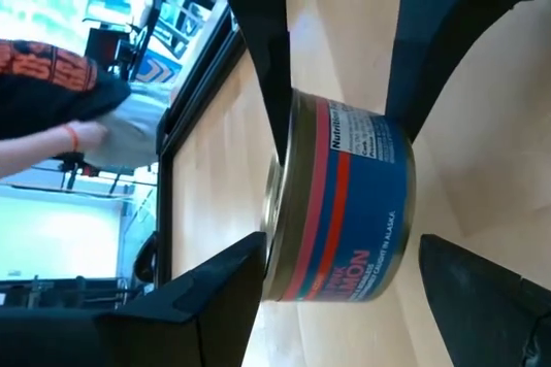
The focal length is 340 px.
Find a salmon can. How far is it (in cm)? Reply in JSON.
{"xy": [339, 190], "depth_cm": 9.9}
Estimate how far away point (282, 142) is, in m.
0.127
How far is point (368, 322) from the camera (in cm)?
19.7
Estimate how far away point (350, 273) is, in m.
0.110
